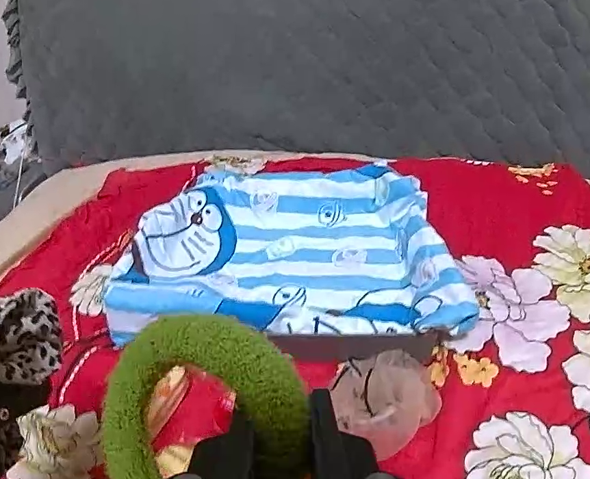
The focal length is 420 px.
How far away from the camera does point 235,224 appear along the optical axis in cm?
53.5

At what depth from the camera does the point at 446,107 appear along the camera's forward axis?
0.676 metres

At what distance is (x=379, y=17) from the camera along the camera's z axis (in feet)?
2.064

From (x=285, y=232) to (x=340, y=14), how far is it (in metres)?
0.403

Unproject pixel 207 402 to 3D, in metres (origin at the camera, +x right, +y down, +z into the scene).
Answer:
(-0.074, 0.137, 0.332)

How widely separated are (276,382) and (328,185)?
0.435 meters

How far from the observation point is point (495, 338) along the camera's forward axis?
34.0cm

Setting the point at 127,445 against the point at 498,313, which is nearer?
the point at 127,445

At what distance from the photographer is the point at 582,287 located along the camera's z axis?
0.371 m

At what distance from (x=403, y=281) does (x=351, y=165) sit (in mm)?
280

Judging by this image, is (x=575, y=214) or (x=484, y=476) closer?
(x=484, y=476)

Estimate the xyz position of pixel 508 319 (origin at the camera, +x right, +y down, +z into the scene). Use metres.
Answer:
(0.205, 0.072, 0.362)

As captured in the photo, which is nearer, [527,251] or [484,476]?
[484,476]

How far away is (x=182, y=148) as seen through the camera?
2.607 ft

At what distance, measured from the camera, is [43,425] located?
304mm

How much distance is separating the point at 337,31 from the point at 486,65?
0.850ft

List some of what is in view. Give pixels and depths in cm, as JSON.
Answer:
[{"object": "red floral blanket", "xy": [528, 226], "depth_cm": 46.6}, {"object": "blue-striped cartoon shirt", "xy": [289, 254], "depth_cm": 48.4}, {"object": "grey quilted headboard", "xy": [392, 21], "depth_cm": 62.7}]

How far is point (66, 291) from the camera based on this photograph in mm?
454
